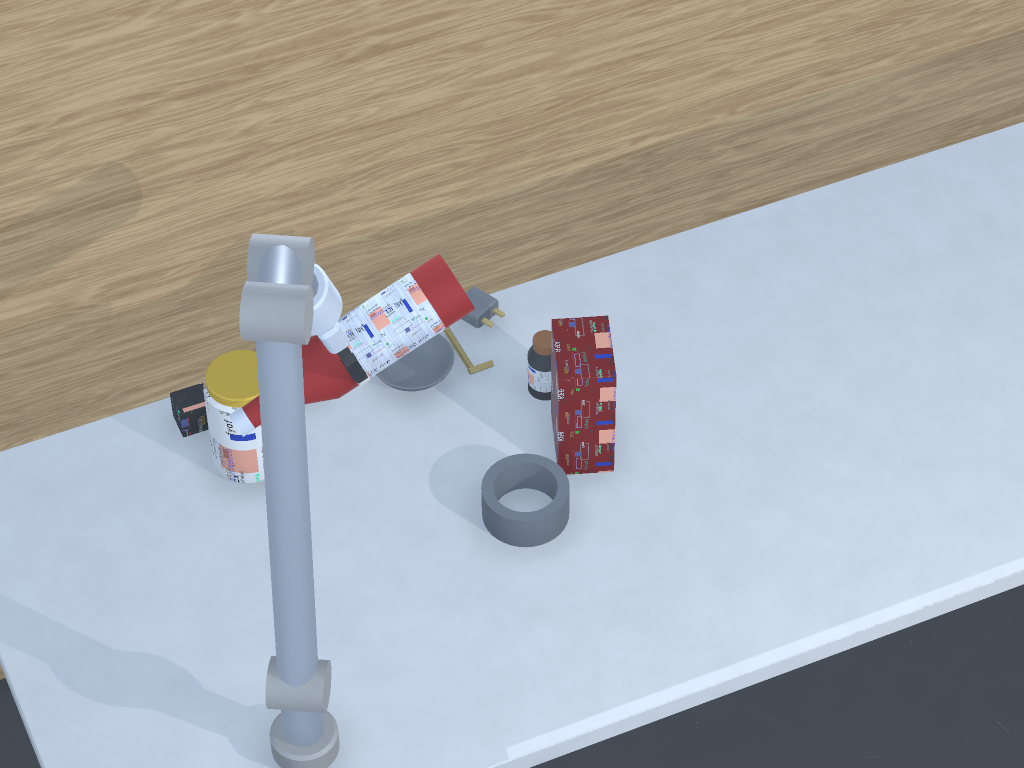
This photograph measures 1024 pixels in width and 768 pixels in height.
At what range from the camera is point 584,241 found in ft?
13.641

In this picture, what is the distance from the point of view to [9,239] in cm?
368.7

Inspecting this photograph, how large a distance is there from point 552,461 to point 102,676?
0.583 metres

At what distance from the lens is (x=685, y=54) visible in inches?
156.29

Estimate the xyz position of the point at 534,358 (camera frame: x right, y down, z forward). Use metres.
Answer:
(0.027, -0.031, 3.452)

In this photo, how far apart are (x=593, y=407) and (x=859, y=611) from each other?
1.272 ft

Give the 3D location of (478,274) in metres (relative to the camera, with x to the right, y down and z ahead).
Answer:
(-0.048, -0.158, 4.112)

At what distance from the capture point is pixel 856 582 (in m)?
3.302

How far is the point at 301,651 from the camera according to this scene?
300.4 centimetres

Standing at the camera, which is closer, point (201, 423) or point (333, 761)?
point (333, 761)

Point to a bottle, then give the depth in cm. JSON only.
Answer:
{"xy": [540, 366], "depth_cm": 345.2}

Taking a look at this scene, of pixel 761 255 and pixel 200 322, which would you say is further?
pixel 200 322

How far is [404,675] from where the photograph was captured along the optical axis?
322.0cm

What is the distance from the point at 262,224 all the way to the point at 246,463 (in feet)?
1.883

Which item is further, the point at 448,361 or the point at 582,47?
the point at 582,47

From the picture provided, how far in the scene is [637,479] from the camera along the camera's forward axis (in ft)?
11.188

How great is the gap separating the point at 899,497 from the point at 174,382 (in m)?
1.130

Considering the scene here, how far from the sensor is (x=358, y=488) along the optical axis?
3.405 metres
